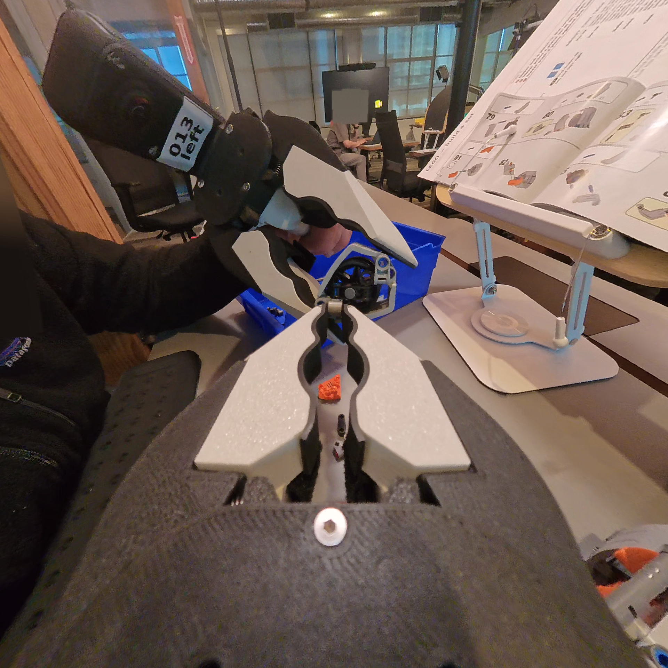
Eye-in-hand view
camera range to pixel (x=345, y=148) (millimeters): 3940
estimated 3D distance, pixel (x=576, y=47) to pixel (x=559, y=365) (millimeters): 368
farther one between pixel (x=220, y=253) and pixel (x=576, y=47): pixel (x=576, y=47)
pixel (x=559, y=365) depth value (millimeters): 339
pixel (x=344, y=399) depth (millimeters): 331
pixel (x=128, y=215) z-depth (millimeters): 2059
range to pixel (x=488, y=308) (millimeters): 434
